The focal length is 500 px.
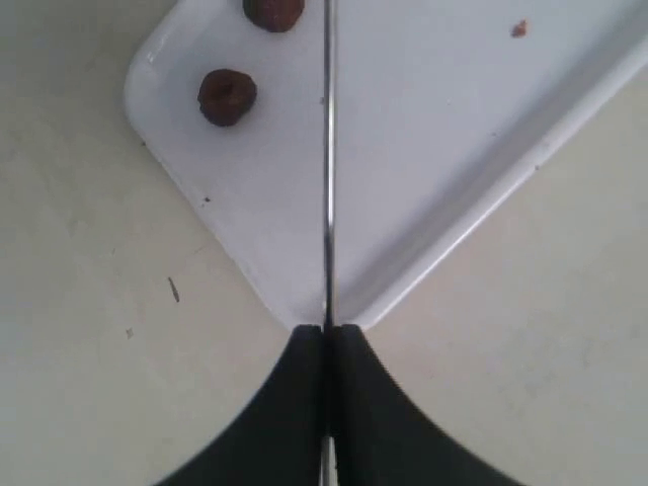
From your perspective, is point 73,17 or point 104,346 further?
point 73,17

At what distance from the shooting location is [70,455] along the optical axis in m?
0.245

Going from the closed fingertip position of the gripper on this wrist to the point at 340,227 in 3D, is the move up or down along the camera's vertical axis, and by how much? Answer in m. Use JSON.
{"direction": "up", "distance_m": 0.032}

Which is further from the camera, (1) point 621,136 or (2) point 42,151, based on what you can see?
(2) point 42,151

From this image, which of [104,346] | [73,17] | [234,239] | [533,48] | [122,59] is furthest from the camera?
[73,17]

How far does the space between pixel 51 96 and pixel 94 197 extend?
0.083 m

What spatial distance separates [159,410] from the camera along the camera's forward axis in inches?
9.01

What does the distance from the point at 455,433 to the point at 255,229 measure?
0.380 ft

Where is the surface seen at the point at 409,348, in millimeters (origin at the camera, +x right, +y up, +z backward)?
(33, -48, -188)

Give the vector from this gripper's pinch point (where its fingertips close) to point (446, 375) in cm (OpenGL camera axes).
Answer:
(4.3, -2.2, -6.1)

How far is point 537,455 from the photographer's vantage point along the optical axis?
165 mm

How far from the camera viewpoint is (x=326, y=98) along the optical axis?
0.726 feet

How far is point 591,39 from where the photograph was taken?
0.183 meters

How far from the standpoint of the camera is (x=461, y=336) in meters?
0.181

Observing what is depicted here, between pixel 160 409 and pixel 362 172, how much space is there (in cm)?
14.1

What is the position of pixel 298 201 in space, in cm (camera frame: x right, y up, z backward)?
(-1.1, 0.9, -22.0)

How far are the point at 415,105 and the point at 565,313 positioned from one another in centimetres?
9.7

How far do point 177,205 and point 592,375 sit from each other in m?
0.190

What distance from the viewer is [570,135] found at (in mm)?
173

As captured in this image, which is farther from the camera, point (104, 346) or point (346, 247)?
point (104, 346)

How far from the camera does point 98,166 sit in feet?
0.913

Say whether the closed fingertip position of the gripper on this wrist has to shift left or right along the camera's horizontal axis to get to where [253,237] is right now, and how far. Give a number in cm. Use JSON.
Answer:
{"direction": "left", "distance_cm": 3.3}

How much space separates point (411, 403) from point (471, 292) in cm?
10.8

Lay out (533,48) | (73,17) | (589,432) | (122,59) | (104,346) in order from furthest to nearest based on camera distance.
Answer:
(73,17) > (122,59) > (104,346) > (533,48) > (589,432)

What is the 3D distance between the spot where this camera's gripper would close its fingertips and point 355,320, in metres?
0.071

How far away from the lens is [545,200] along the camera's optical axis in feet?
0.588

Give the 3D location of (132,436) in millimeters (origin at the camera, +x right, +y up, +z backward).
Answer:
(-88, -99, -232)
